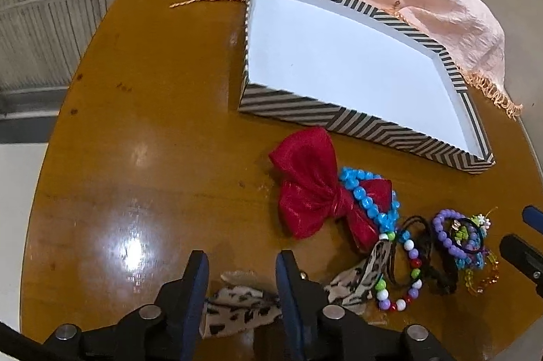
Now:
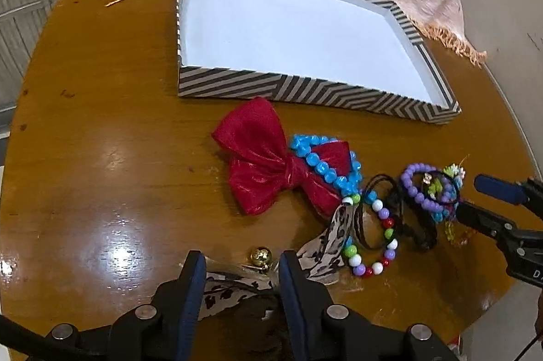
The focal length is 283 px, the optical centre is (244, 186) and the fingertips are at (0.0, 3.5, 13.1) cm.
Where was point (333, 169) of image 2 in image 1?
[376, 205]
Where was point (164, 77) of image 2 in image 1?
[225, 89]
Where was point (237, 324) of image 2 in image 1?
[267, 340]
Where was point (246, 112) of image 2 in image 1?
[305, 137]
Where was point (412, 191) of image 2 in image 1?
[441, 235]
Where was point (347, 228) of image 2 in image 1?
[382, 264]
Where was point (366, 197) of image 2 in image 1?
[400, 236]
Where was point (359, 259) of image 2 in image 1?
[386, 294]
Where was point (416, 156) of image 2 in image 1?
[448, 203]
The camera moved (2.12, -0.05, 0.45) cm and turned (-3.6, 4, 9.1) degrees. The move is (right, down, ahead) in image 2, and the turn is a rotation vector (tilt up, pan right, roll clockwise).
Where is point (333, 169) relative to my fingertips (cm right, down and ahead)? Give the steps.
Match in image 1: (376, 205)
Lens distortion: too large to triangulate
Depth by eye: about 20.3 cm
Right of the camera: about 6.6 cm
Down from the camera: about -1.3 cm
From the fingertips = (right, down, depth) - fingertips = (6.6, -1.3, 20.3) - (0.0, 3.5, 13.1) = (6.6, -4.8, 7.2) cm
Between the fingers? no
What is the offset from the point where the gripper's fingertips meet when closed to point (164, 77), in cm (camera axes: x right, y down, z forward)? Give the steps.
Match in image 1: (225, 89)
Lens distortion: too large to triangulate
Depth by eye: about 22.7 cm
Right of the camera: about -7.0 cm
Down from the camera: about -9.6 cm
From the fingertips = (right, down, depth) - fingertips = (-7.0, -9.6, 22.7) - (0.0, 3.5, 13.1) = (-7.0, -13.1, 9.6) cm
Between the fingers? no
